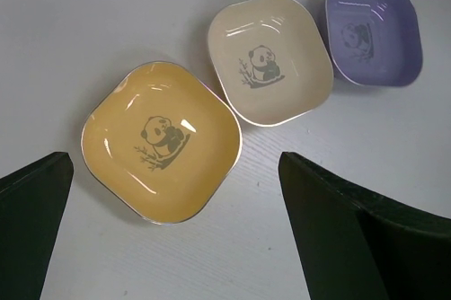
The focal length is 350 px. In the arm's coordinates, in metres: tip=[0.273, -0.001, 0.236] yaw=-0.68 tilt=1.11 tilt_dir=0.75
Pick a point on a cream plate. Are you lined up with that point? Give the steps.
Cream plate: pixel (271, 62)
Where the gripper would land if lowered straight down: (126, 178)
Offset right in the picture ~ 0.169 m
Offset up in the picture ~ 0.138 m
Picture right, in the arm's axes = (cos(yaw), sin(yaw)) = (cos(-0.68), sin(-0.68)) = (0.778, -0.629)
Picture up, in the arm's axes = (-sin(yaw), cos(yaw)) = (0.629, 0.778)
Move = offset right * picture right + offset up * picture up = 0.169 * (0.778, -0.629) + 0.138 * (0.629, 0.778) = (0.218, 0.001) m
New position = tip + move = (0.273, -0.001) + (0.218, 0.001) = (0.491, 0.000) m
Length of the move = sqrt(0.218**2 + 0.001**2) = 0.218 m
Lined up (within 0.02 m)? 0.218 >= 0.02, so no
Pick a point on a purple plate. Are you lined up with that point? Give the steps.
Purple plate: pixel (374, 39)
Where the gripper would land if lowered straight down: (126, 178)
Offset right in the picture ~ 0.325 m
Offset up in the picture ~ 0.186 m
Picture right, in the arm's axes = (cos(yaw), sin(yaw)) = (cos(-0.68), sin(-0.68)) = (0.778, -0.629)
Picture up, in the arm's axes = (-sin(yaw), cos(yaw)) = (0.629, 0.778)
Move = offset right * picture right + offset up * picture up = 0.325 * (0.778, -0.629) + 0.186 * (0.629, 0.778) = (0.370, -0.060) m
New position = tip + move = (0.273, -0.001) + (0.370, -0.060) = (0.643, -0.061) m
Length of the move = sqrt(0.370**2 + (-0.060)**2) = 0.375 m
Lined up (within 0.02 m)? 0.375 >= 0.02, so no
